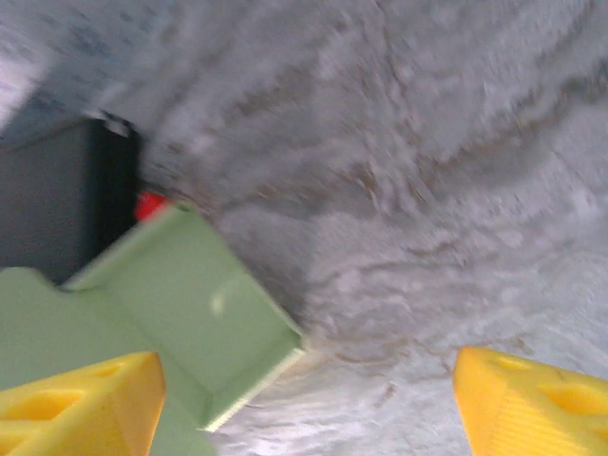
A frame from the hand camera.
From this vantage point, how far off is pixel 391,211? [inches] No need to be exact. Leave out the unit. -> 12
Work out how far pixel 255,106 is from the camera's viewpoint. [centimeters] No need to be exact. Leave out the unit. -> 38
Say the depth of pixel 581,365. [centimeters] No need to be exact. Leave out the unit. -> 23
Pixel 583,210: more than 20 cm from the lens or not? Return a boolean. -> True
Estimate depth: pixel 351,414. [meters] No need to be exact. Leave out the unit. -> 0.30
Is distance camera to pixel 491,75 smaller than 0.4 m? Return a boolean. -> True
